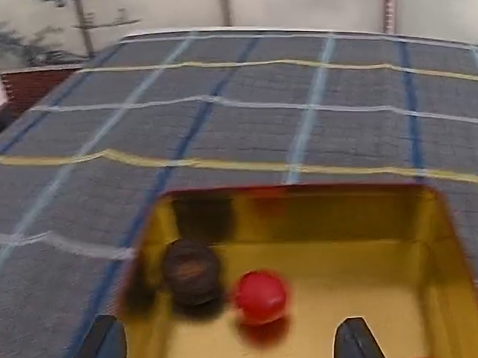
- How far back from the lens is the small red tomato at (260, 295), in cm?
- 24 cm
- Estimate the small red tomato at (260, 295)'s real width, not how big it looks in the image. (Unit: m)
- 0.03 m
